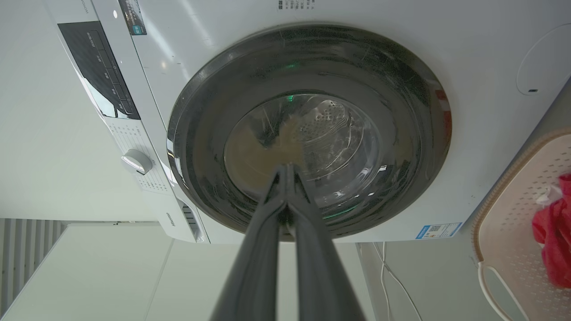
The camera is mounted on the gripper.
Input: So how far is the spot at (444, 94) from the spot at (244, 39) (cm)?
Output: 29.2 cm
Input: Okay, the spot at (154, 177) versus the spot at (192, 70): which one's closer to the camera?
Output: the spot at (192, 70)
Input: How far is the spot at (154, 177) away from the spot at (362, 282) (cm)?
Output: 128.2 cm
